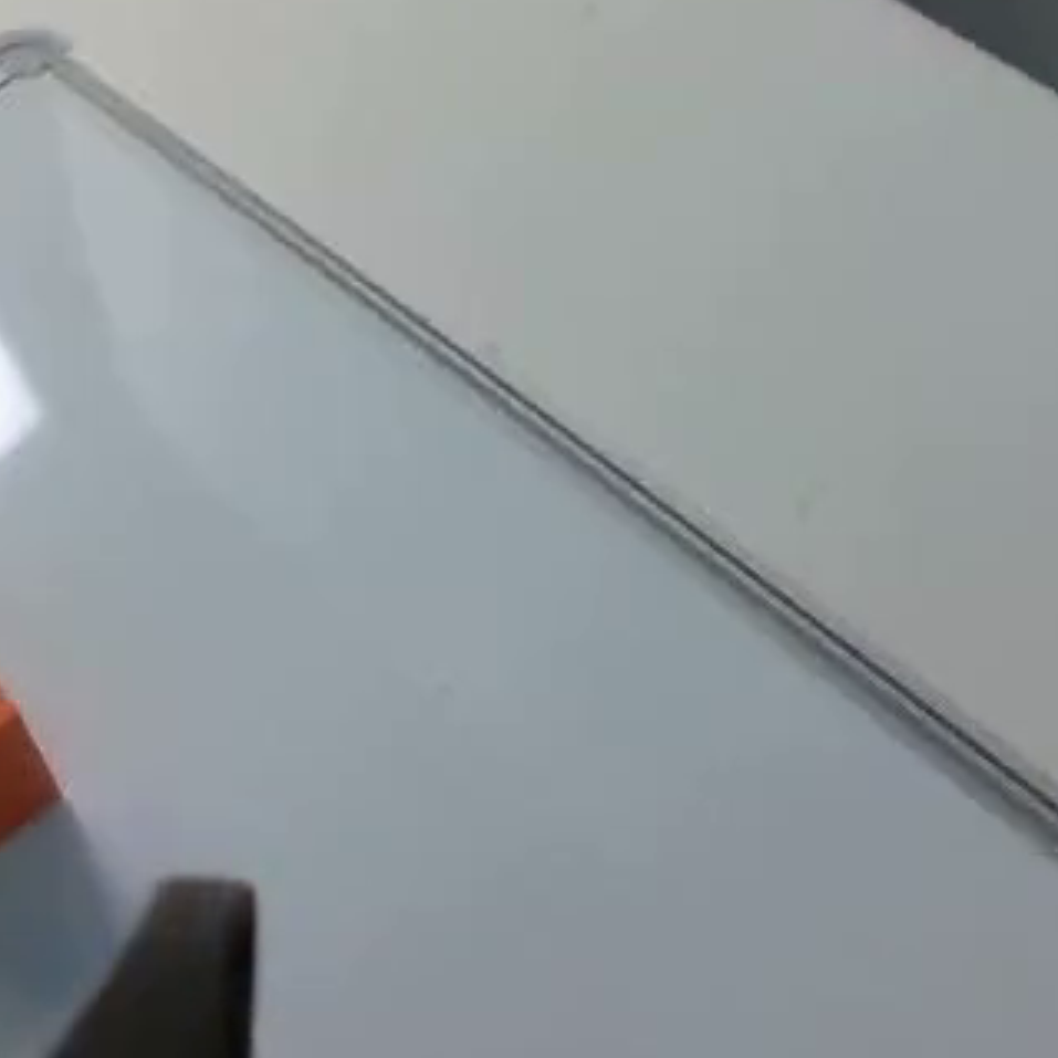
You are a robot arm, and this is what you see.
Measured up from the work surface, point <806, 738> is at 0.0in.
